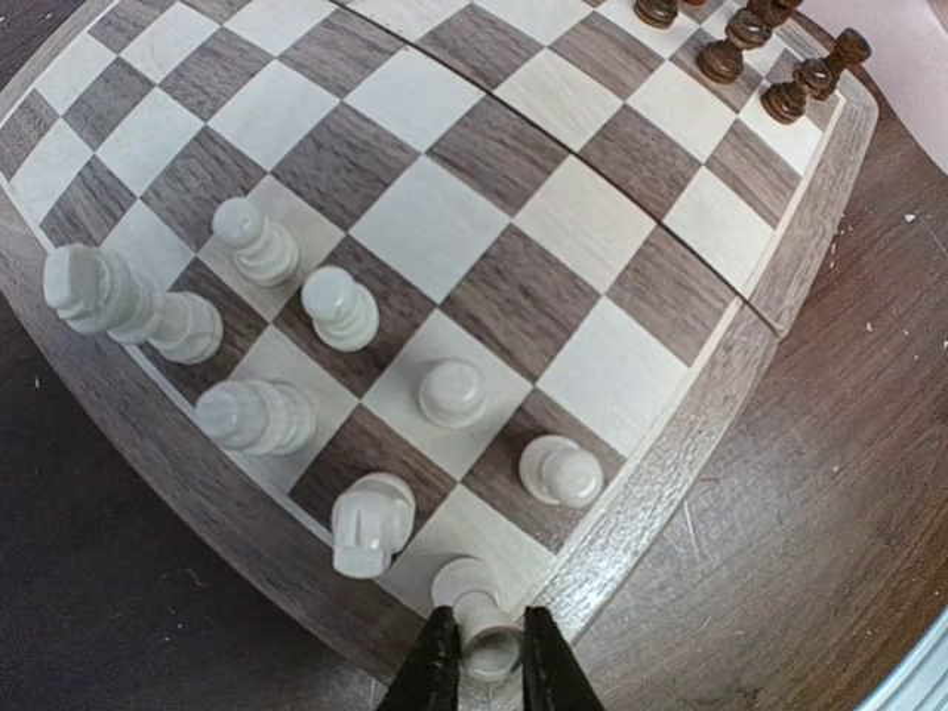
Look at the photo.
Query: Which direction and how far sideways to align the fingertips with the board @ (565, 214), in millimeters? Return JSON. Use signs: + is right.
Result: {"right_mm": 19}
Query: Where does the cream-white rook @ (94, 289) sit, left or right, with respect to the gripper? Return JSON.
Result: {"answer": "left"}
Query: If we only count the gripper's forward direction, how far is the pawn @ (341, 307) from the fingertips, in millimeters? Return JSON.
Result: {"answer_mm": 26}
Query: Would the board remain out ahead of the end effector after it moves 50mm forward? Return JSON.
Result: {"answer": true}
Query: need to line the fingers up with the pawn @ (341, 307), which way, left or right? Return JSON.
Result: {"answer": "left"}
